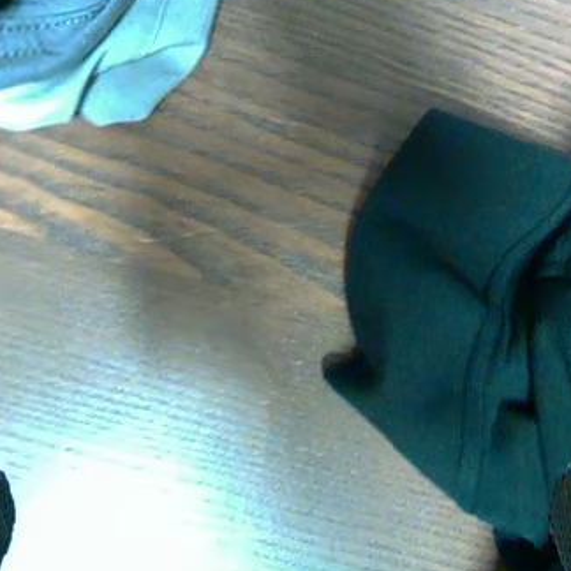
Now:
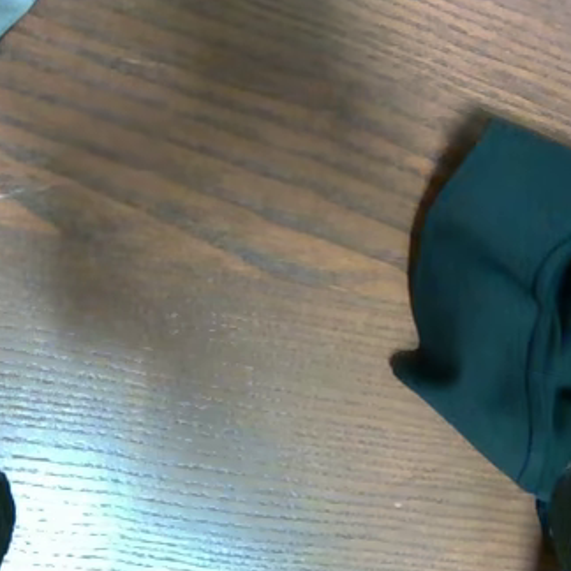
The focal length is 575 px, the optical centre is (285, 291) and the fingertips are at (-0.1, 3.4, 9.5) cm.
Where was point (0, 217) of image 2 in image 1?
[149, 260]
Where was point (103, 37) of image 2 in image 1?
[252, 99]
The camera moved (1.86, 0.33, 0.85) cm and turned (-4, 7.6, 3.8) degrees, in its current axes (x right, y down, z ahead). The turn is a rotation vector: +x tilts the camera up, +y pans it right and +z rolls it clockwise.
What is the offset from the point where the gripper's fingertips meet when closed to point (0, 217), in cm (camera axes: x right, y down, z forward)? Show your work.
Same point in image 1: (149, 260)
Lens distortion: small
With the camera's turn undone = (149, 260) rotated by (4, -7.6, -3.8) degrees = (61, 229)
Disparity in x = 61 − 0 = 61 px
Pixels from centre = 61 − 285 = -224 px
Depth = (focal length × move right − pixels from centre × move ahead) / disparity = (575 × 1.86 − (-224) × 0.85) / 61 = (1069.5 − (-190.4)) / 61 = 1259.9 / 61 = 20.7 cm
Right of the camera = (x − centre x) × depth / focal length = (0 − 285) × 20.7 / 575 = -10.3 cm
Down from the camera = (y − centre y) × depth / focal length = (217 − 291) × 20.7 / 575 = -2.7 cm
Offset = (right, down, depth) − fingertips = (-10.3, -2.7, 20.7) − (-0.1, 3.4, 9.5) = (-10.2, -6.1, 11.2) cm
Would closing now pinch that exact spot? no
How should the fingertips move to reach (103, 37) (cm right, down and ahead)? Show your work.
Same point in image 1: (252, 99)
Lens distortion: small
With the camera's turn undone = (252, 99) rotated by (4, -7.6, -3.8) degrees = (158, 55)
Disparity in x = 158 − 103 = 55 px
Pixels from centre = 158 − 285 = -127 px
Depth = (focal length × move right − pixels from centre × move ahead) / disparity = (575 × 1.86 − (-127) × 0.85) / 55 = (1069.5 − (-107.95)) / 55 = 1177.45 / 55 = 21.4 cm
Right of the camera = (x − centre x) × depth / focal length = (103 − 285) × 21.4 / 575 = -6.8 cm
Down from the camera = (y − centre y) × depth / focal length = (37 − 291) × 21.4 / 575 = -9.5 cm
Offset = (right, down, depth) − fingertips = (-6.8, -9.5, 21.4) − (-0.1, 3.4, 9.5) = (-6.7, -12.9, 11.9) cm
Would closing now pinch that exact spot? no
